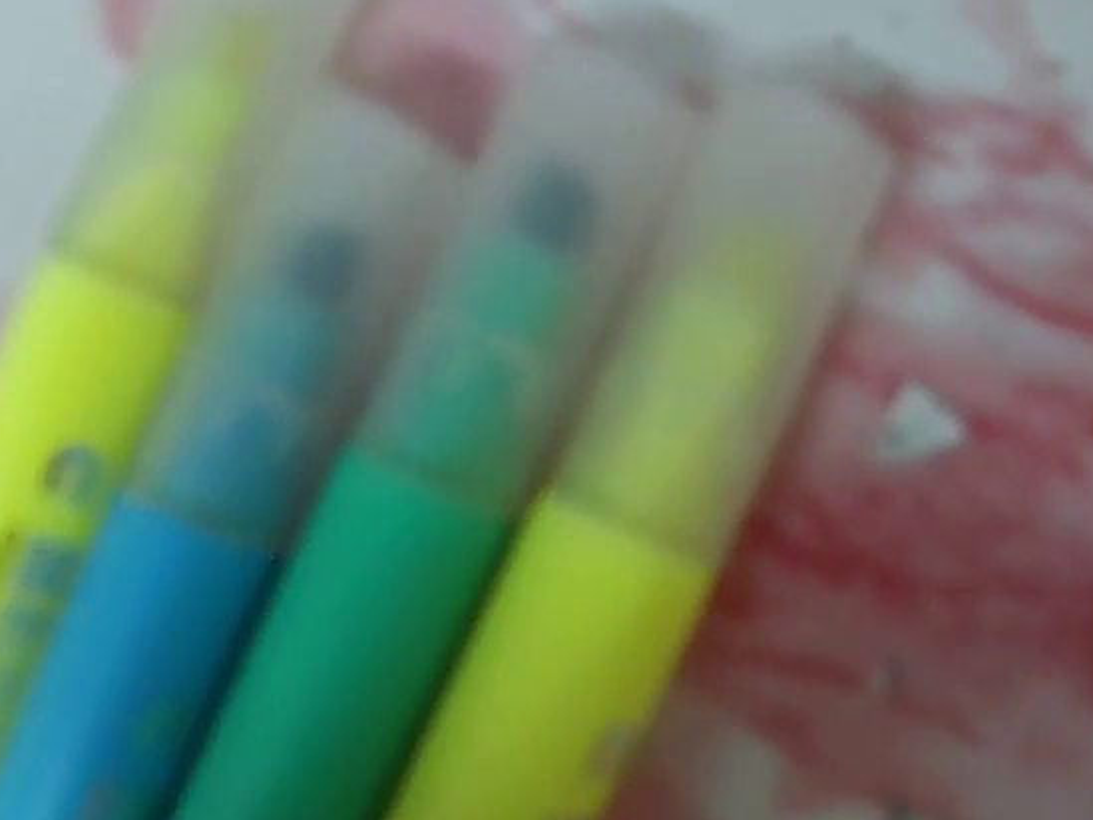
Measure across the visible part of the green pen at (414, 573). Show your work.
Real span ≈ 1.4 cm
Endpoints: (306, 523), (478, 603)
Span in pixels = √((478 - 306)² + (603 - 523)²) = 190 px
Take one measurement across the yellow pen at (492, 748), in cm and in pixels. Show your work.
Real span ≈ 1.5 cm
Endpoints: (430, 719), (606, 803)
Span in pixels = √((606 - 430)² + (803 - 719)²) = 195 px
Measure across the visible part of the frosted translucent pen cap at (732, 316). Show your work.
Real span ≈ 1.4 cm
Endpoints: (647, 278), (816, 353)
Span in pixels = √((816 - 647)² + (353 - 278)²) = 185 px
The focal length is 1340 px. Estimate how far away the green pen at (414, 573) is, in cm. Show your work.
Distance from the camera = focal length · real span / span in pixels = 1340 · 1.4 / 190 = 9.9 cm
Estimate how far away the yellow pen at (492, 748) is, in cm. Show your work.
Distance from the camera = focal length · real span / span in pixels = 1340 · 1.5 / 195 = 10.3 cm
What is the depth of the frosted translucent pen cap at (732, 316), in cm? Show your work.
Distance from the camera = focal length · real span / span in pixels = 1340 · 1.4 / 185 = 10.1 cm
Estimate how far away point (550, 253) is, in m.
0.102
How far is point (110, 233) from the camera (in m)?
0.106
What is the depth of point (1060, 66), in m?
0.102
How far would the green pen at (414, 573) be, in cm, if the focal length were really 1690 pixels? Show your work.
Distance from the camera = focal length · real span / span in pixels = 1690 · 1.4 / 190 = 12.5 cm
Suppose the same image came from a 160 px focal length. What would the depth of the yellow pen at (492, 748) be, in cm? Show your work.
Distance from the camera = focal length · real span / span in pixels = 160 · 1.5 / 195 = 1.2 cm
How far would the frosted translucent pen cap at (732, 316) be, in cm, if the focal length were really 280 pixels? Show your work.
Distance from the camera = focal length · real span / span in pixels = 280 · 1.4 / 185 = 2.1 cm
